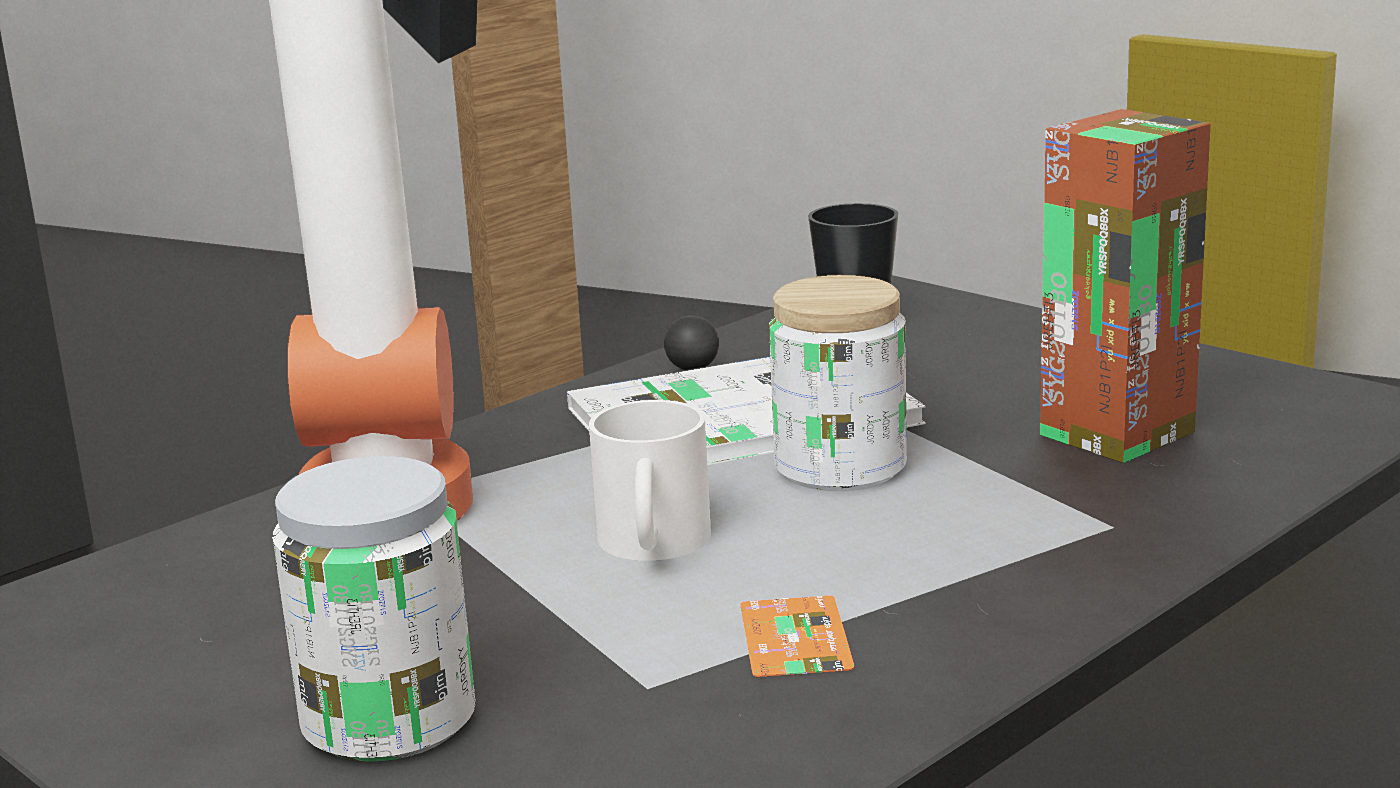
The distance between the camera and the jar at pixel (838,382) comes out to 1136 mm.
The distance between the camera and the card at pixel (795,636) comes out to 985 mm.
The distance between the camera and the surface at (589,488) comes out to 1193 mm.
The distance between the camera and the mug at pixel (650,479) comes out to 1041 mm.
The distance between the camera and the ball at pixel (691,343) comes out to 1375 mm.
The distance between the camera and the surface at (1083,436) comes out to 1210 mm.
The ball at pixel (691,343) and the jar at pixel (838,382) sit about 259 mm from each other.
